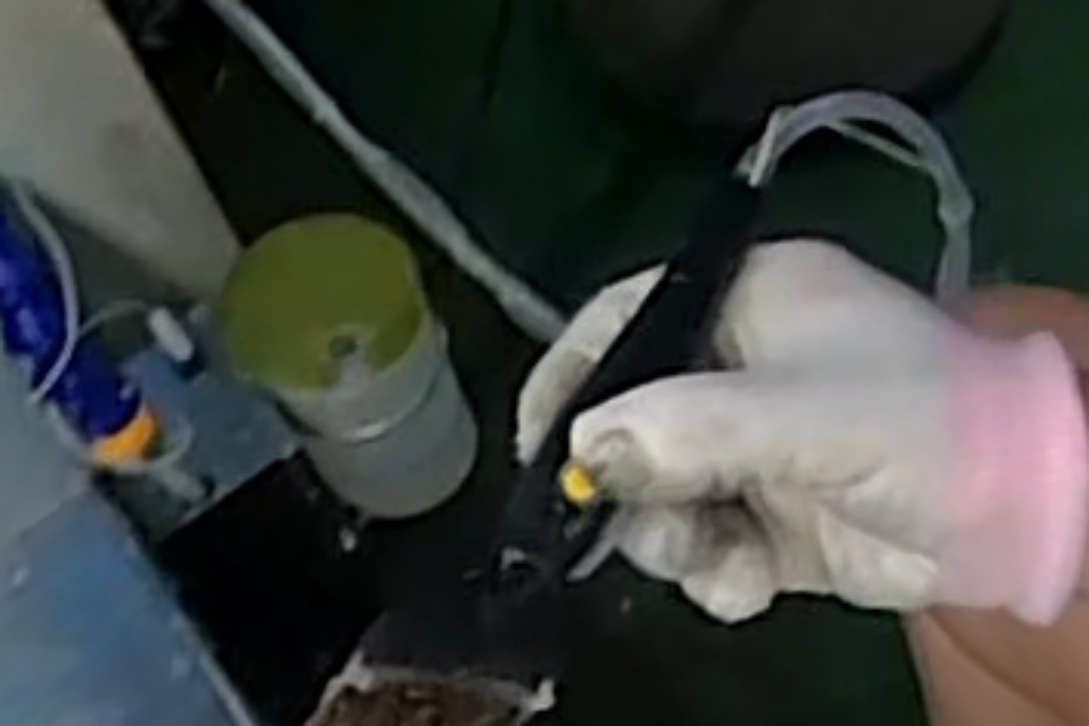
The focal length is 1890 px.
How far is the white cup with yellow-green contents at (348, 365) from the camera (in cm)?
78.7
